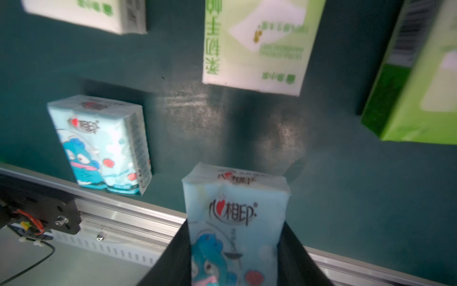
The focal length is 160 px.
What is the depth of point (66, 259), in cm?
26.3
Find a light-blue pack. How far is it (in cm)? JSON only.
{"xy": [235, 217], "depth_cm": 7.0}
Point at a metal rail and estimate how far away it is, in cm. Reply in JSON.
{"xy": [128, 210], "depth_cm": 19.0}
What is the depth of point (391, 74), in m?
0.088
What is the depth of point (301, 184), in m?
0.144
